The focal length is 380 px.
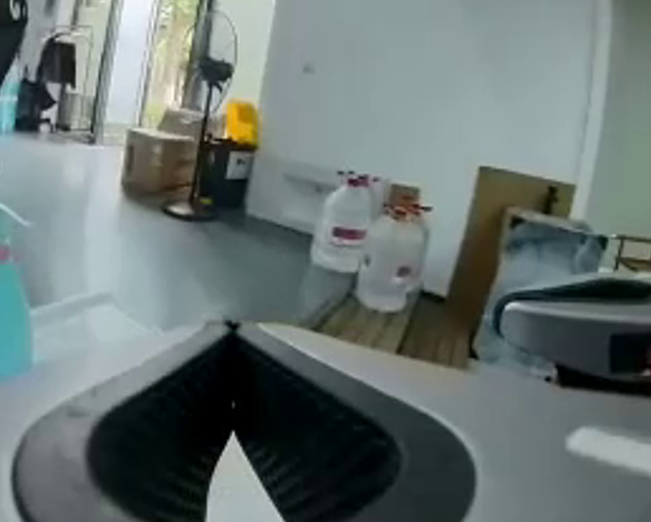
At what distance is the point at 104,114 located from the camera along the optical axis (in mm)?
3796

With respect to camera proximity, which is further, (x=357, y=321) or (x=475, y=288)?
(x=475, y=288)

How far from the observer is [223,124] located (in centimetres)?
306.7

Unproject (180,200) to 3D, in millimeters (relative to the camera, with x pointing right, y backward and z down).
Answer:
(-1079, -2702, -426)

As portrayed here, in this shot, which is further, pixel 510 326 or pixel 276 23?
pixel 276 23

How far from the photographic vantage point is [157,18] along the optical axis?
356.9 centimetres

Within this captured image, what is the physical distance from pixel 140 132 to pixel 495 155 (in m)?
2.58

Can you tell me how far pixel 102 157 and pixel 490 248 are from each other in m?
3.67

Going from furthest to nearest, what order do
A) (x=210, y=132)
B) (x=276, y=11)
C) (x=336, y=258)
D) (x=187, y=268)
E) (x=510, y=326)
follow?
(x=210, y=132) > (x=276, y=11) > (x=336, y=258) > (x=187, y=268) > (x=510, y=326)

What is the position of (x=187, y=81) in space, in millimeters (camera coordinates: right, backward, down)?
(-1356, -3357, -1783)

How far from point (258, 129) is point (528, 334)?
287.8 cm

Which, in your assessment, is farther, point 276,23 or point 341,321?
point 276,23

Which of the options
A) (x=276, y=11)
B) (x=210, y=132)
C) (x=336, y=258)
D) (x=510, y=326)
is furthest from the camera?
(x=210, y=132)

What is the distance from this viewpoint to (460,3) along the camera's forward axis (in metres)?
2.12

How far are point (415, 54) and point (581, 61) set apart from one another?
105.7 centimetres

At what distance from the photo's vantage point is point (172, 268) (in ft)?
5.60

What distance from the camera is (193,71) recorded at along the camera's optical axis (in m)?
3.30

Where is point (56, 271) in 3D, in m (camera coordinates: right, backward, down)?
(-1.072, -1.335, 0.100)

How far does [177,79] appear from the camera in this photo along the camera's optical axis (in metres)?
3.66

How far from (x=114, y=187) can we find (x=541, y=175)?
3.00 metres

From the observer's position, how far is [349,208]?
6.828 ft

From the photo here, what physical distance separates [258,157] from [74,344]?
2.53m

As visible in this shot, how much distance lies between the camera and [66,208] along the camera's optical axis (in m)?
1.97
